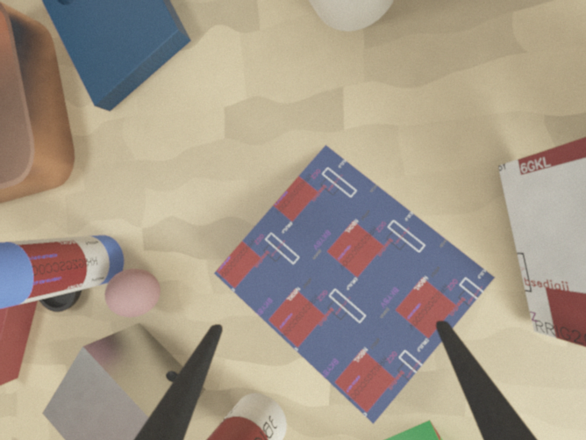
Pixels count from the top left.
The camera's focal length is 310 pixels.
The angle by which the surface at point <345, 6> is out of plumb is 7°.
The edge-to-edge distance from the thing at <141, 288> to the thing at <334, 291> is 6.8 cm.
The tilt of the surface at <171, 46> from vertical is 0°.
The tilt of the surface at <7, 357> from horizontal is 90°.
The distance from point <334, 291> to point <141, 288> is 15.4 cm.
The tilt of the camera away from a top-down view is 20°.
